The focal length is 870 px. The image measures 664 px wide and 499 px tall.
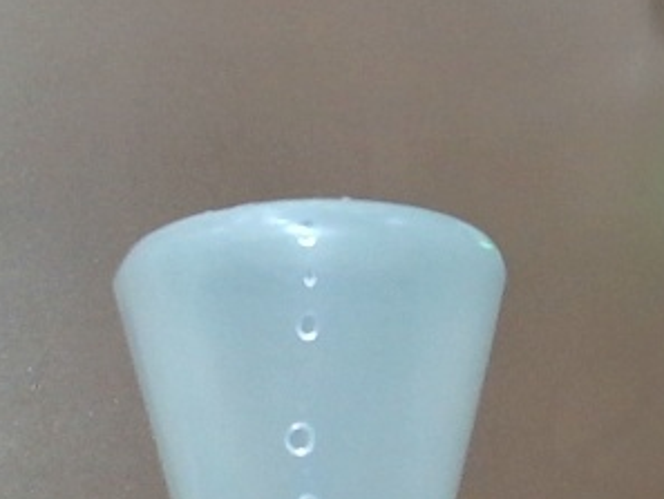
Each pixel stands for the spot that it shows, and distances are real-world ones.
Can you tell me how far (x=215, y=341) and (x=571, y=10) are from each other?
0.456 meters

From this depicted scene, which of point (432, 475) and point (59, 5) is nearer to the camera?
point (432, 475)

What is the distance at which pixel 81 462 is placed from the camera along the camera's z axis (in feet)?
1.077

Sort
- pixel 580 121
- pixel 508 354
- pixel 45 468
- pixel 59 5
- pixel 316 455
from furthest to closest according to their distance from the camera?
1. pixel 580 121
2. pixel 59 5
3. pixel 508 354
4. pixel 45 468
5. pixel 316 455

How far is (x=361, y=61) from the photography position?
46.6 centimetres

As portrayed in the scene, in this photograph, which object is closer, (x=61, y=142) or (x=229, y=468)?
(x=229, y=468)

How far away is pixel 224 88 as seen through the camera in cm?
43.6

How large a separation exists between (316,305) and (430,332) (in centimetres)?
1.8

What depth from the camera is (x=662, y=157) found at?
1.586 ft

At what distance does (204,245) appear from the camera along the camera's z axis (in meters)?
0.140

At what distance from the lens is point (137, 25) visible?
44.3cm

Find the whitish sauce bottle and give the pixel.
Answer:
[311, 415]

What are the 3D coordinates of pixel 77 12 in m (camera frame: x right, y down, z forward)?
(-0.125, -0.116, 0.438)

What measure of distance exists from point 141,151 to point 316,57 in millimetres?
111

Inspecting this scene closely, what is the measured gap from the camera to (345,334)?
133 mm

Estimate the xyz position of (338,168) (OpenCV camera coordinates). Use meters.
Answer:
(0.004, -0.039, 0.427)

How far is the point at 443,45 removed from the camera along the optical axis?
48.7 cm

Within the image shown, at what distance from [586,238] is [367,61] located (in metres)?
0.149
